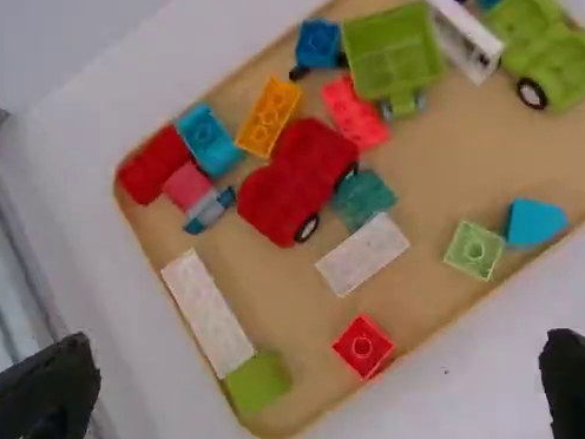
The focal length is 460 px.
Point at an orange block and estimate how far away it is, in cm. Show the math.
Position in the image: (258, 132)
Endpoints: (249, 151), (287, 82)
Size in pixels = sqrt((287 - 249)^2 + (151 - 82)^2) = 79 px
Actual size: about 6.4 cm
Distance = focal length * actual size / size in pixels = 460 * 6.4 / 79 = 37.3 cm
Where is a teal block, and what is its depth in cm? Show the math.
Position in the image: (363, 196)
Endpoints: (338, 214), (384, 182)
Size in pixels = sqrt((384 - 338)^2 + (214 - 182)^2) = 56 px
Actual size: about 4.2 cm
Distance = focal length * actual size / size in pixels = 460 * 4.2 / 56 = 34.5 cm
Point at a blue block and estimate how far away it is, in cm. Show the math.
Position in the image: (534, 221)
Endpoints: (507, 223), (567, 223)
Size in pixels = 567 - 507 = 60 px
Actual size: about 3.7 cm
Distance = focal length * actual size / size in pixels = 460 * 3.7 / 60 = 28.4 cm
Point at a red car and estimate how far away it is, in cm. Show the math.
Position in the image: (282, 196)
Endpoints: (260, 230), (336, 132)
Size in pixels = sqrt((336 - 260)^2 + (230 - 132)^2) = 124 px
Actual size: about 9.4 cm
Distance = focal length * actual size / size in pixels = 460 * 9.4 / 124 = 34.9 cm
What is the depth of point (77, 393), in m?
0.087
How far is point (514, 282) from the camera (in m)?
0.326
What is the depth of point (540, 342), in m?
0.313
